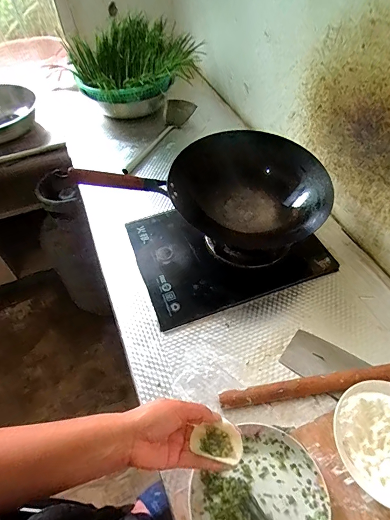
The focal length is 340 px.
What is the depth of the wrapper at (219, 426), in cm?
43.7
